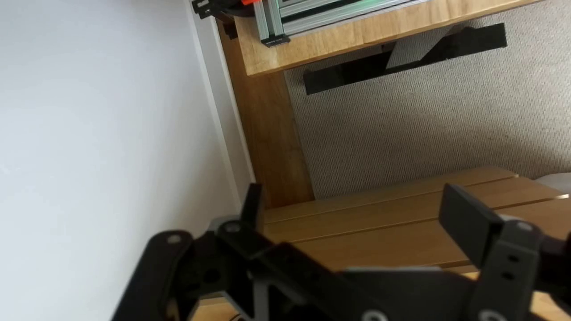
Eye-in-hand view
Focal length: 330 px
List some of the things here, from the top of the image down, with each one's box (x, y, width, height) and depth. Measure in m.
beige rug: [286, 0, 285, 198], 1.086 m
black metal bar: [303, 23, 204, 72], 1.071 m

